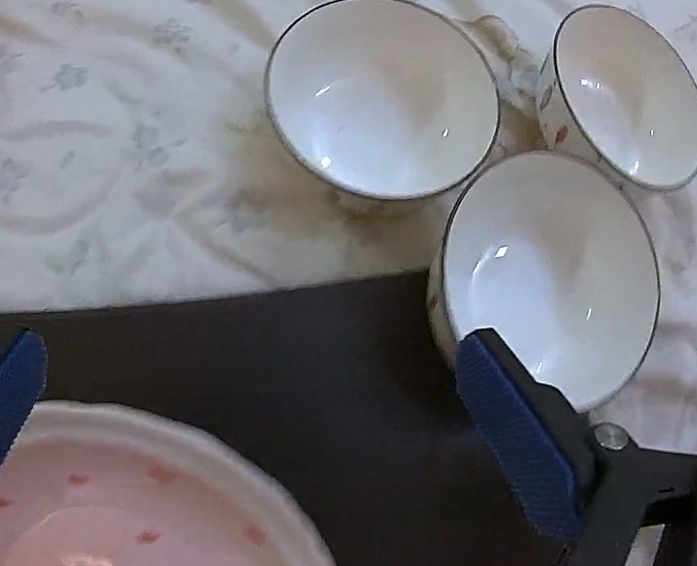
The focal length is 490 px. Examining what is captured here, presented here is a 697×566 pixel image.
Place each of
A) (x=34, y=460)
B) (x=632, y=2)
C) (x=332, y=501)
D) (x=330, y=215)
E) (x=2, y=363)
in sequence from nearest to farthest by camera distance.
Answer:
(x=2, y=363)
(x=34, y=460)
(x=332, y=501)
(x=330, y=215)
(x=632, y=2)

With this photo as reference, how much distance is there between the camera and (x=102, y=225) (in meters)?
0.230

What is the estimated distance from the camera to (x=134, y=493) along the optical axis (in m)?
0.182

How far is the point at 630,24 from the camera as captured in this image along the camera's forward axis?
0.236 meters

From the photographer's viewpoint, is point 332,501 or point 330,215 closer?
point 332,501

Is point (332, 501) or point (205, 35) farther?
point (205, 35)

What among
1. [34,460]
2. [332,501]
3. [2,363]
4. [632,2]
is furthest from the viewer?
[632,2]

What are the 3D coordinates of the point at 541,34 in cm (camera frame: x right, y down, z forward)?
(13.8, -15.7, 28.3)

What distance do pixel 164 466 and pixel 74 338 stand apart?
8.5cm

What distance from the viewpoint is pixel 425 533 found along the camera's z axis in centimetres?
21.8

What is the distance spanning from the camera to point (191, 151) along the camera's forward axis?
0.245 m

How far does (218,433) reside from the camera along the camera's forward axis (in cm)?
21.6

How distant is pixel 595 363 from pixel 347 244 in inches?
5.33

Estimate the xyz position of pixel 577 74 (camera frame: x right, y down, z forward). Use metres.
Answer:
(0.153, -0.122, 0.272)

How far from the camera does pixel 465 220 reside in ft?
0.644

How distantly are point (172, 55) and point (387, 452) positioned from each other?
0.249 m

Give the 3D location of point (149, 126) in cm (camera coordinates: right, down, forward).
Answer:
(-10.8, -8.5, 24.5)

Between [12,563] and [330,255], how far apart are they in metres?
0.219

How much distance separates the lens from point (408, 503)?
0.725 feet

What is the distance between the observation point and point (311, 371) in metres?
0.230

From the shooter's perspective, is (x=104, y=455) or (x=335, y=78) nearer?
(x=104, y=455)

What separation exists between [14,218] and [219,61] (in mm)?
150

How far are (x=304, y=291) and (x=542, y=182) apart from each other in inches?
4.86
